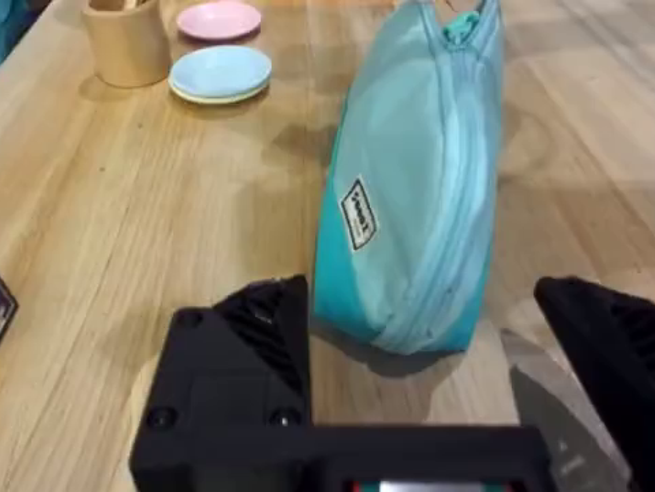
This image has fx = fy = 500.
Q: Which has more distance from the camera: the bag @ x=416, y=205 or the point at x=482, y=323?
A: The point at x=482, y=323, I'd say.
